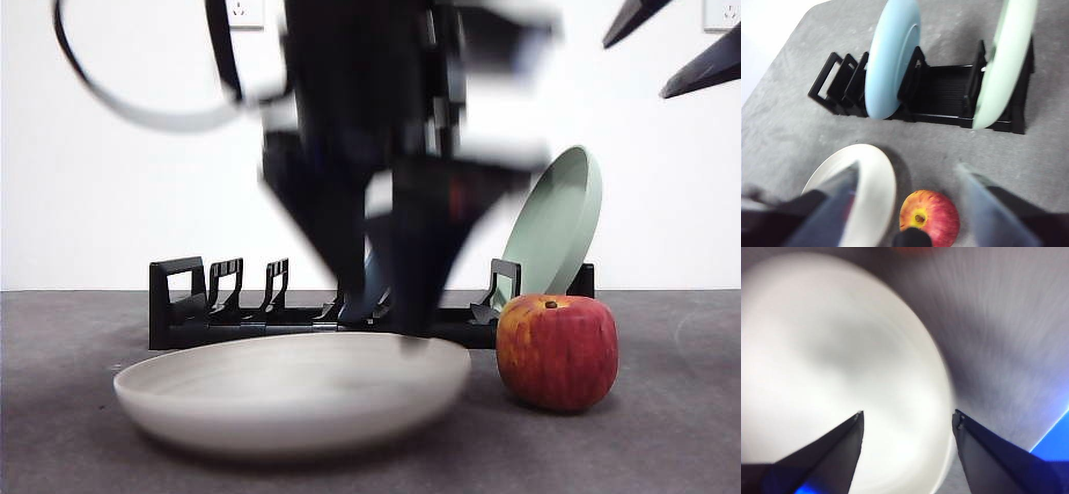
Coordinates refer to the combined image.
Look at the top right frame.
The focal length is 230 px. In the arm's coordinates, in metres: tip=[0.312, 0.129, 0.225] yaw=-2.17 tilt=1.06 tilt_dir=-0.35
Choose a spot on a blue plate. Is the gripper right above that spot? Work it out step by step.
Blue plate: at (892, 56)
Spot straight below the gripper: (976, 236)
Offset right in the image: about -0.044 m
Offset up in the image: about 0.182 m
Image right, in the arm's axes = (cos(yaw), sin(yaw)) = (cos(-2.17), sin(-2.17)) = (-0.564, -0.826)
Image up, in the arm's axes = (-sin(yaw), cos(yaw)) = (0.826, -0.564)
Move = offset right * image right + offset up * image up = -0.044 * (-0.564, -0.826) + 0.182 * (0.826, -0.564) = (0.175, -0.066) m
Goal = tip + move = (0.312, 0.129) + (0.175, -0.066) = (0.487, 0.063) m
Distance to move = sqrt(0.175^2 + (-0.066)^2) = 0.187 m
Lined up (within 0.02 m)? 0.187 >= 0.02, so no
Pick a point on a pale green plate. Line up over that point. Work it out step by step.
Pale green plate: at (1003, 62)
Spot straight below the gripper: (976, 236)
Offset right in the image: about 0.073 m
Offset up in the image: about 0.110 m
Image right, in the arm's axes = (cos(yaw), sin(yaw)) = (cos(-2.17), sin(-2.17)) = (-0.564, -0.826)
Image up, in the arm's axes = (-sin(yaw), cos(yaw)) = (0.826, -0.564)
Move = offset right * image right + offset up * image up = 0.073 * (-0.564, -0.826) + 0.110 * (0.826, -0.564) = (0.050, -0.122) m
Goal = tip + move = (0.312, 0.129) + (0.050, -0.122) = (0.362, 0.007) m
Distance to move = sqrt(0.050^2 + (-0.122)^2) = 0.132 m
Already lined up (within 0.02 m)? 0.132 >= 0.02, so no
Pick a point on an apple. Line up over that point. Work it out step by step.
Apple: at (933, 217)
Spot straight below the gripper: (976, 236)
Offset right in the image: about -0.035 m
Offset up in the image: about 0.012 m
Image right, in the arm's axes = (cos(yaw), sin(yaw)) = (cos(-2.17), sin(-2.17)) = (-0.564, -0.826)
Image up, in the arm's axes = (-sin(yaw), cos(yaw)) = (0.826, -0.564)
Move = offset right * image right + offset up * image up = -0.035 * (-0.564, -0.826) + 0.012 * (0.826, -0.564) = (0.030, 0.022) m
Goal = tip + move = (0.312, 0.129) + (0.030, 0.022) = (0.342, 0.151) m
Distance to move = sqrt(0.030^2 + 0.022^2) = 0.037 m
Already lined up (within 0.02 m)? 0.037 >= 0.02, so no
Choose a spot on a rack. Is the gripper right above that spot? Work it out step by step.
Rack: at (940, 98)
Spot straight below the gripper: (976, 236)
Offset right in the image: about -0.022 m
Offset up in the image: about 0.224 m
Image right, in the arm's axes = (cos(yaw), sin(yaw)) = (cos(-2.17), sin(-2.17)) = (-0.564, -0.826)
Image up, in the arm's axes = (-sin(yaw), cos(yaw)) = (0.826, -0.564)
Move = offset right * image right + offset up * image up = -0.022 * (-0.564, -0.826) + 0.224 * (0.826, -0.564) = (0.197, -0.108) m
Goal = tip + move = (0.312, 0.129) + (0.197, -0.108) = (0.509, 0.021) m
Distance to move = sqrt(0.197^2 + (-0.108)^2) = 0.225 m
Lined up (within 0.02 m)? 0.225 >= 0.02, so no
